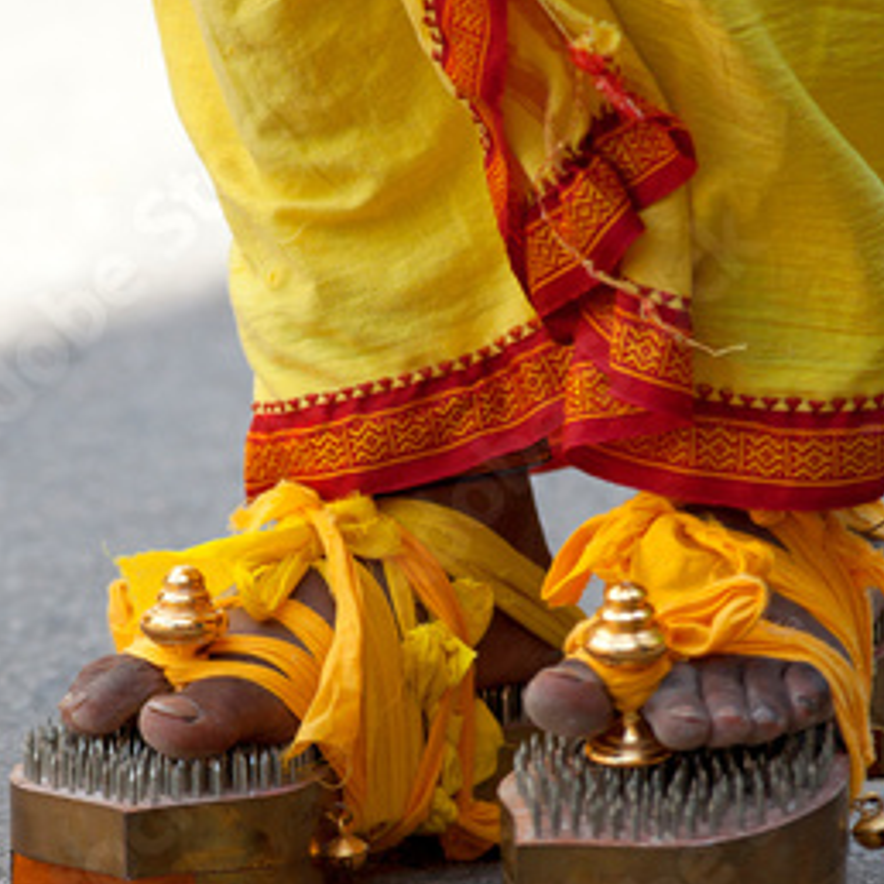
Q: check: width of the brass ornament on sandal near (625, 652) < 0.043 m? Format: JSON
A: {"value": true}
Q: Quick question, how long is the brass ornament on sandal near (625, 652), in m? Format: JSON
A: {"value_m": 0.06}
Q: How far does the brass ornament on sandal near (625, 652) lie from the point of view of this shot, in m? Format: JSON
A: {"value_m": 1.21}
